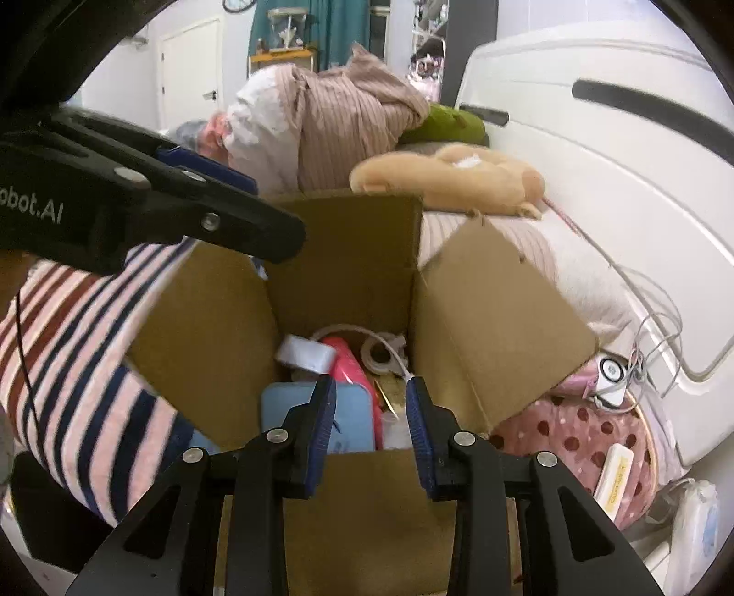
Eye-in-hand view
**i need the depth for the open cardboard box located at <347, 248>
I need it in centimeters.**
21.7 cm.

